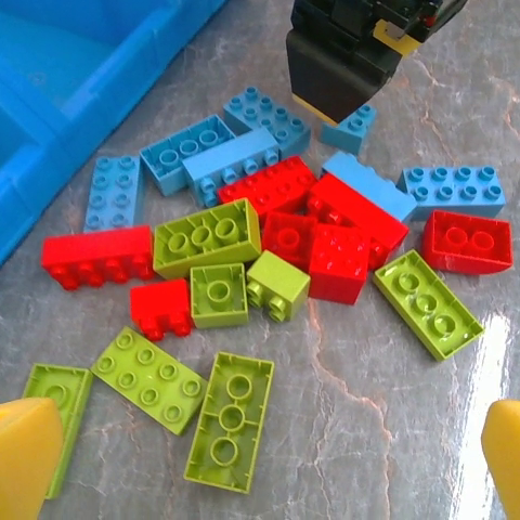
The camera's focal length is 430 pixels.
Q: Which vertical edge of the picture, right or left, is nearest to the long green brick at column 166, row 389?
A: left
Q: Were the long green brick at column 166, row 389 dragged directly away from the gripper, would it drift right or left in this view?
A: left
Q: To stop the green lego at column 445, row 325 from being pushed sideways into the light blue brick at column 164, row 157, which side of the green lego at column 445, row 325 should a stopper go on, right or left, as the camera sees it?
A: left
